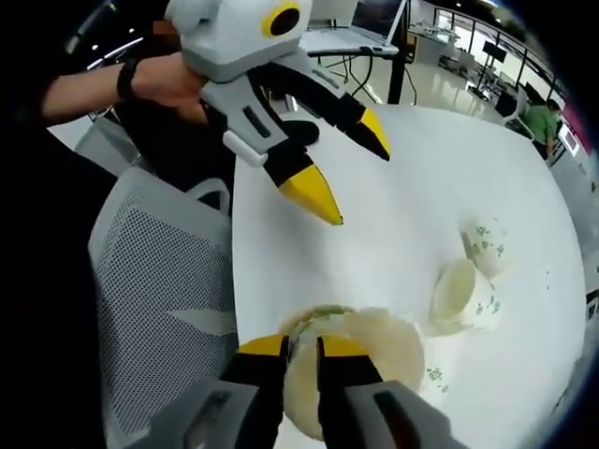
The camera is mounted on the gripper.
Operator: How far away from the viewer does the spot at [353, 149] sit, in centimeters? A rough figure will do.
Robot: about 30 centimeters
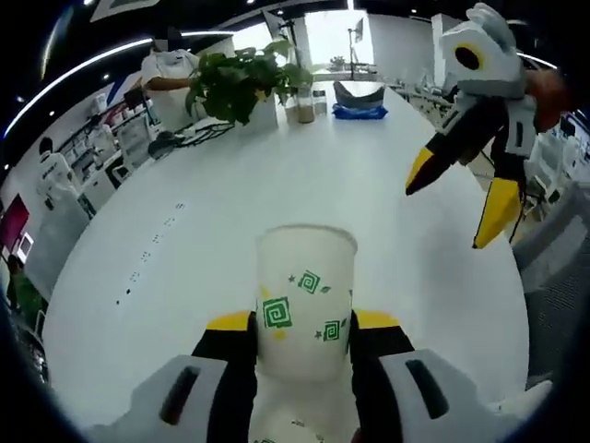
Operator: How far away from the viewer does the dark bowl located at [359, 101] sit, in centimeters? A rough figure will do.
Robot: about 49 centimeters
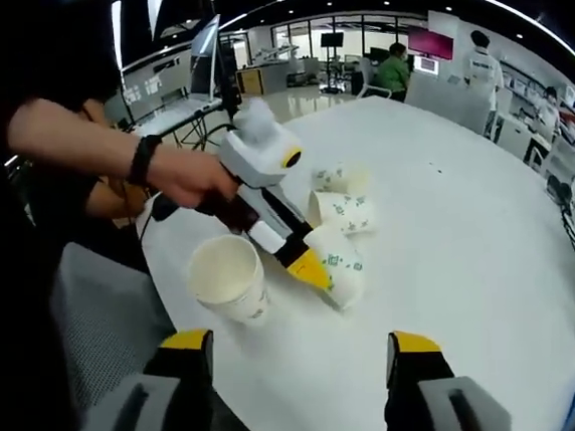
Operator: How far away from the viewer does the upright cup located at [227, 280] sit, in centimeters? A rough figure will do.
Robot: about 21 centimeters
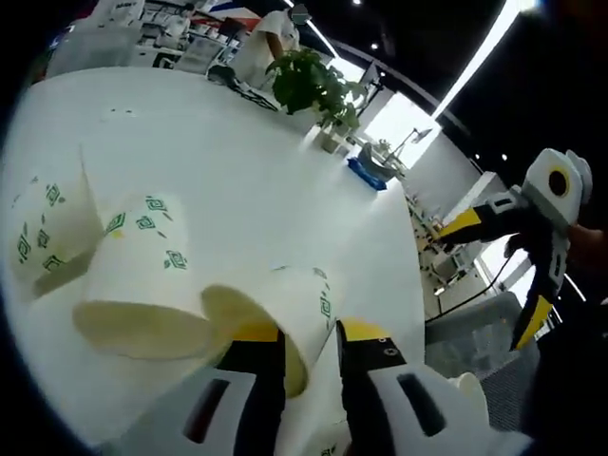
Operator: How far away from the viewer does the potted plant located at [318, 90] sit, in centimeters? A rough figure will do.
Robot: about 54 centimeters
